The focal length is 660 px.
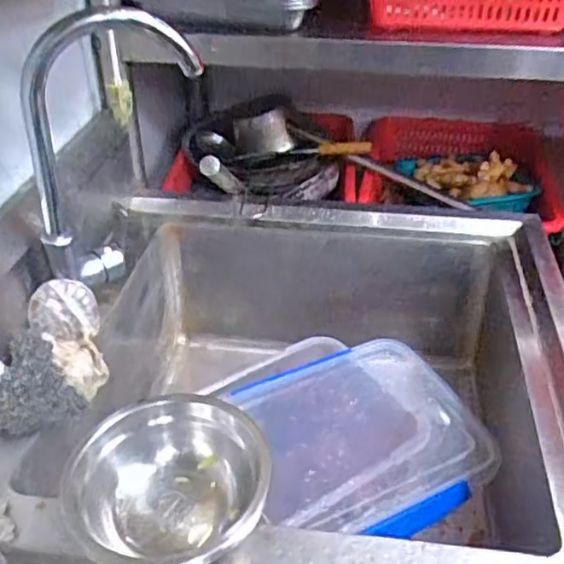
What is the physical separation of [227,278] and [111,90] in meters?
0.350

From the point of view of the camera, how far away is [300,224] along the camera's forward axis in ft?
3.409

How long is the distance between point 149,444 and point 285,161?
2.401ft

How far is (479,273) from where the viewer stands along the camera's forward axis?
1.006m

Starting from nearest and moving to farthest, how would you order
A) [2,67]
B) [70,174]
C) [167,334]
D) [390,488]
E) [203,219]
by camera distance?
1. [2,67]
2. [390,488]
3. [70,174]
4. [203,219]
5. [167,334]

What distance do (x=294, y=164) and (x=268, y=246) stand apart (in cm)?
23.7

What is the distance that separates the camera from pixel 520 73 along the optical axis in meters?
0.941

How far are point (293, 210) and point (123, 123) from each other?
300 mm

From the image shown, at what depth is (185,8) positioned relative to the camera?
3.121ft

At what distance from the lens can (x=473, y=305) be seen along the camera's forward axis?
1043 millimetres

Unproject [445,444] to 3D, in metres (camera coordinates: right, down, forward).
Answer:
(0.211, 0.208, 0.852)

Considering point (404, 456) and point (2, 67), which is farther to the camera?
point (404, 456)

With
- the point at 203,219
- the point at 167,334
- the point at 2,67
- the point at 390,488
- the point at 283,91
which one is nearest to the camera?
the point at 2,67

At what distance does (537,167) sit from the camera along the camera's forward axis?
1473 millimetres

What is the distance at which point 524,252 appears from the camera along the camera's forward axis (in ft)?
3.279

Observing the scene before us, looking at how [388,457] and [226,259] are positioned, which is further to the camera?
[226,259]

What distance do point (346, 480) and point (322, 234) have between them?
389 millimetres

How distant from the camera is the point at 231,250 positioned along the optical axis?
107.3 cm

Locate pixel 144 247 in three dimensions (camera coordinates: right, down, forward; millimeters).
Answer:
(-223, -56, 1071)

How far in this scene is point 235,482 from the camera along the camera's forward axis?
1.982 feet

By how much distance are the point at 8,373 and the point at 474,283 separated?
67.3 cm

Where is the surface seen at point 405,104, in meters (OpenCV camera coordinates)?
(0.270, -0.388, 1.418)
